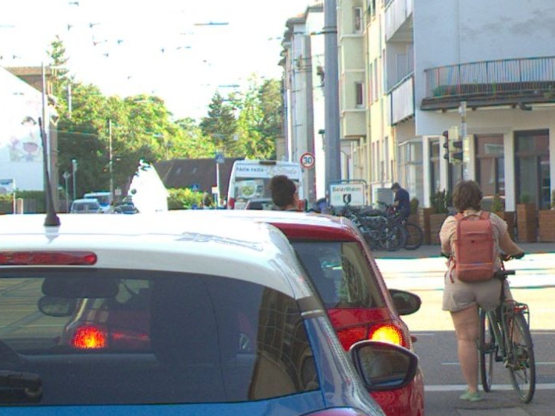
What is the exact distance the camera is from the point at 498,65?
73.7 metres

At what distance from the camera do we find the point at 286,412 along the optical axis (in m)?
5.64

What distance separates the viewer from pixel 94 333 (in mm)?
5692

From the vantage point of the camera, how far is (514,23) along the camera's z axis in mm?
73721

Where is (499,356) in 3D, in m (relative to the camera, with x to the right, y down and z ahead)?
(1.69, 1.12, 20.32)

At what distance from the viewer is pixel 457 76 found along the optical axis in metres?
74.0

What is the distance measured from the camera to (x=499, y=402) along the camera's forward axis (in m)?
20.3

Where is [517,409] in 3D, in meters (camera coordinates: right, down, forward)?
(1.77, 1.48, 19.77)

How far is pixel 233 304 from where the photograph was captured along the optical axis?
595 centimetres

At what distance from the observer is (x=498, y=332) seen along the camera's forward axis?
20.3 metres

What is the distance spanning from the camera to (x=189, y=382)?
562 cm

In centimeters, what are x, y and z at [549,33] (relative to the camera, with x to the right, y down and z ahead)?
(749, -480, 7372)
